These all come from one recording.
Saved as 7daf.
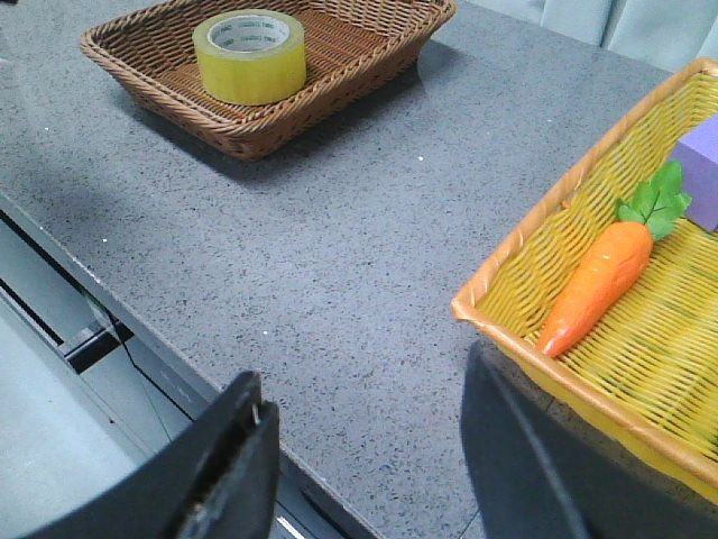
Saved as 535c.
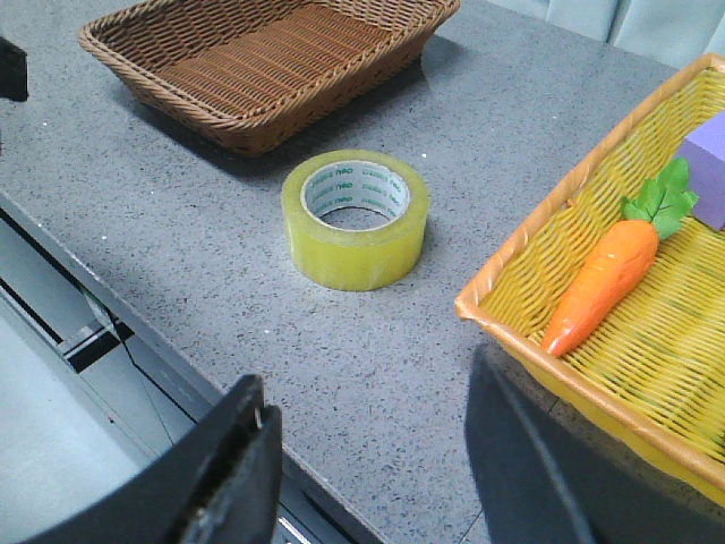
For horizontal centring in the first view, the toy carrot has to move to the left.
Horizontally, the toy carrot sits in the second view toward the right.
